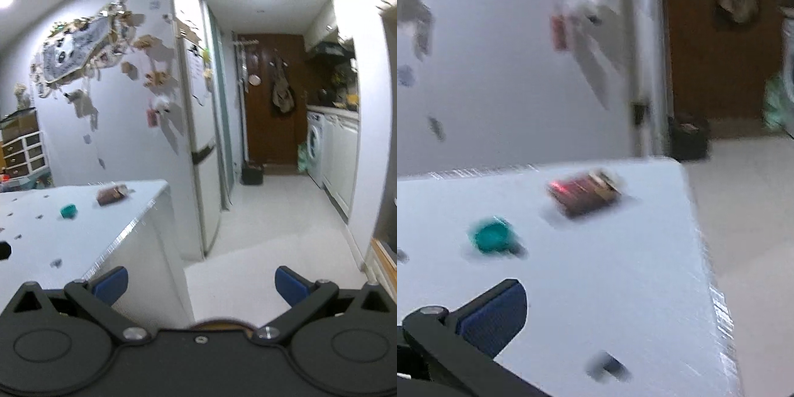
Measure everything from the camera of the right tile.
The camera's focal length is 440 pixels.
[request] Tell me if the point at column 504, row 121 is beyond 90cm from the camera.
[reply] Yep.
[request] Can you tell how far the white table at column 613, row 282 is from the camera in centimetres?
[reply] 40.8
[request] For the point at column 671, row 245 and the point at column 793, row 156, which is farther from the camera?
[reply] point at column 793, row 156
[request] So which is further, the point at column 672, row 174 or the point at column 702, row 10?
[reply] point at column 702, row 10
[request] If I drew a straight line from the white table at column 613, row 282 to the point at column 672, row 174, how long would it be in centimetres?
[reply] 25.4
[request] Is the point at column 470, row 213 farther from the camera than the point at column 533, row 83, or is it the other way around?
[reply] point at column 533, row 83
[request] How far does the point at column 793, row 156 sit from the point at column 702, row 10 in centimetres?
[reply] 125.8
